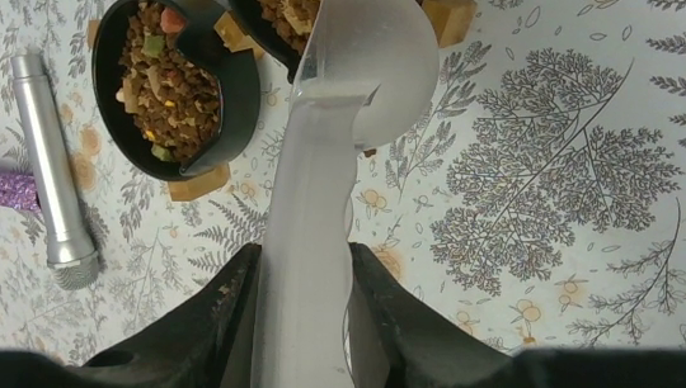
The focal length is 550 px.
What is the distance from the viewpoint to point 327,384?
126 mm

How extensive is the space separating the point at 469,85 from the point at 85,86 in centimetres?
35.2

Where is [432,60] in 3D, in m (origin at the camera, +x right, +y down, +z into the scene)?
(0.028, -0.043, 0.176)

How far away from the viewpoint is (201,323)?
87 millimetres

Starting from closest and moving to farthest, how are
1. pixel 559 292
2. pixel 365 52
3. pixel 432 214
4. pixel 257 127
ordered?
pixel 365 52 → pixel 559 292 → pixel 432 214 → pixel 257 127

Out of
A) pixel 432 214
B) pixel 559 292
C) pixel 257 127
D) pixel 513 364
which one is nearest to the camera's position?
pixel 513 364

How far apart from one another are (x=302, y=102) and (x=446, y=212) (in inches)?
8.10

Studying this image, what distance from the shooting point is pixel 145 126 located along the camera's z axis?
384 mm

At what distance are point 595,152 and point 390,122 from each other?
164 mm

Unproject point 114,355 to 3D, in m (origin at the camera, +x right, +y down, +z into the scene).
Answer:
(-0.031, 0.022, 0.073)

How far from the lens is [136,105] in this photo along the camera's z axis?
382mm

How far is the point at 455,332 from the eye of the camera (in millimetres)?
87

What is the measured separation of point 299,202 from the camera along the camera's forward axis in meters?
0.139

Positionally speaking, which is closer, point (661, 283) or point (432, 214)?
point (661, 283)

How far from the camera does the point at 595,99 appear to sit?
28.2 centimetres

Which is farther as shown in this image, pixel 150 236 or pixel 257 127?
pixel 150 236

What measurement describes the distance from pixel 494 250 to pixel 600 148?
0.085 metres

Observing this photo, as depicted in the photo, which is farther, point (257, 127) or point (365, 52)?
point (257, 127)

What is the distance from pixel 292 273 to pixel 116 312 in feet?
1.696

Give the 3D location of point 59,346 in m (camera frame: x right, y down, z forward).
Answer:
(-0.364, 0.196, 0.680)

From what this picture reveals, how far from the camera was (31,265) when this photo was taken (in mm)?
648

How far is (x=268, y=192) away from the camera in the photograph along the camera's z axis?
0.413m

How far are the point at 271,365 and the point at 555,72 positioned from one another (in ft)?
0.751
